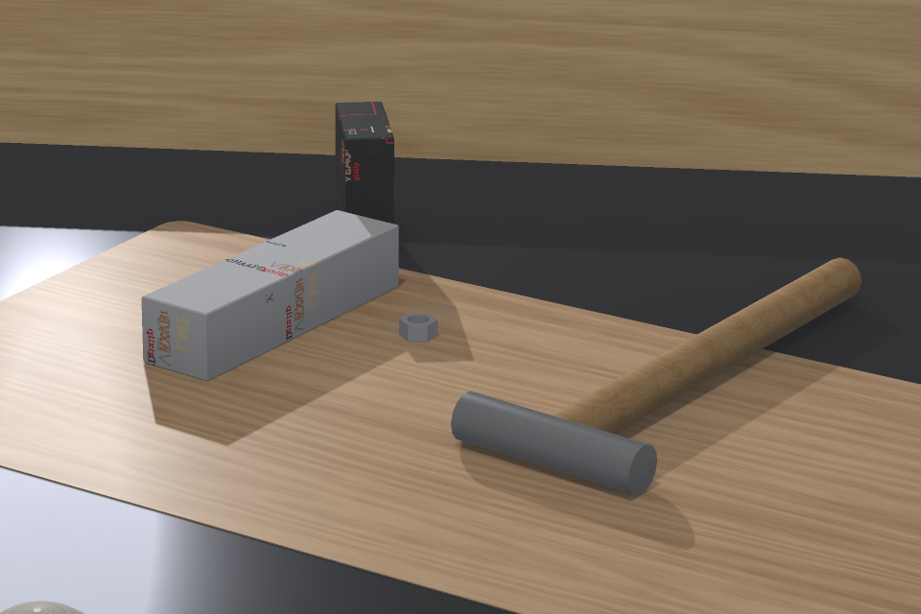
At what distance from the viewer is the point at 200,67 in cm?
193.0

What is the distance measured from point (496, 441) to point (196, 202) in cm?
44.3

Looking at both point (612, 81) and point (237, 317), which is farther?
point (612, 81)

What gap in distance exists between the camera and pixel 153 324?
1538 mm

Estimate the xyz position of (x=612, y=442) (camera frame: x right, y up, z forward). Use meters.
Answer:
(0.076, -0.068, 1.396)

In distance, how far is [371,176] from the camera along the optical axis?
1.687 metres

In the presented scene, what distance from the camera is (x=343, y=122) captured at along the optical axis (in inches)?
67.19

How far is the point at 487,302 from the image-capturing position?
1.646 meters

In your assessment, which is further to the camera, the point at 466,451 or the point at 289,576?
the point at 466,451

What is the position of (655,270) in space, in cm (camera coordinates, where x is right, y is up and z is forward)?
(12.0, 2.3, 170.3)

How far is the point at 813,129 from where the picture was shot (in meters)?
1.912

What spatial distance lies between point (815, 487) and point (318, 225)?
0.383 m

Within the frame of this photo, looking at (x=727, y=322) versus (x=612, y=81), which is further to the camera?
(x=612, y=81)

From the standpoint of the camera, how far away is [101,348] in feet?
5.151

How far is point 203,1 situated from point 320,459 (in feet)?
1.865

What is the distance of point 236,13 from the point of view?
6.280 feet

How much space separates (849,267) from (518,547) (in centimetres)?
38.9
